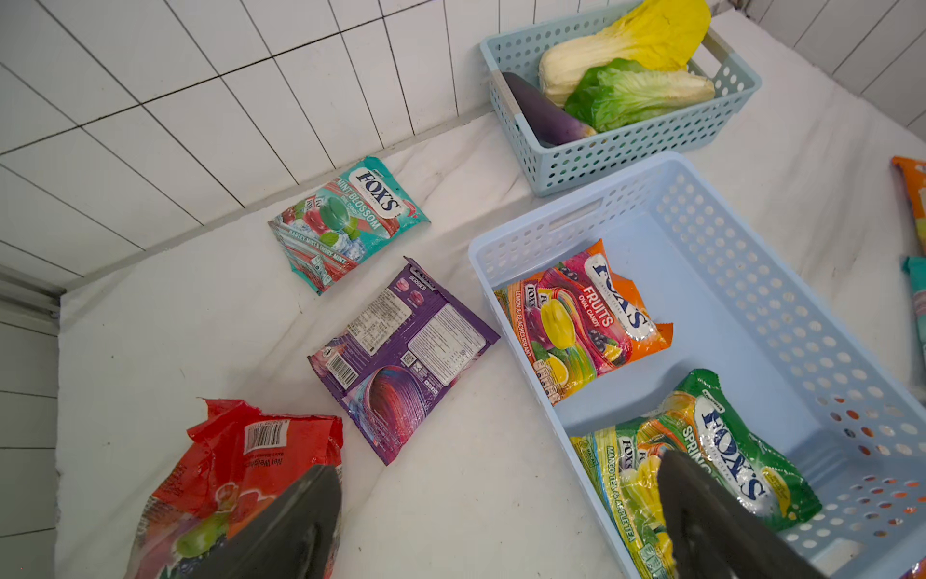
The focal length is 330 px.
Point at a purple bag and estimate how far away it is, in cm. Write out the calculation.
Position in the image: (393, 363)
Opposite edges: (352, 321), (440, 398)
Apparent size = √((440 - 352)² + (398 - 321)²) = 117 px
Physical size ≈ 11.9 cm
Depth = focal length · physical size / apparent size = 330 · 11.9 / 117 = 33.6 cm
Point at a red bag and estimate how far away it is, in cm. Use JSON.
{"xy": [252, 451], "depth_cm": 27.3}
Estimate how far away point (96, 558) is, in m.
0.29
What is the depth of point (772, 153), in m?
0.44
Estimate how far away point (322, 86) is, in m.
0.37
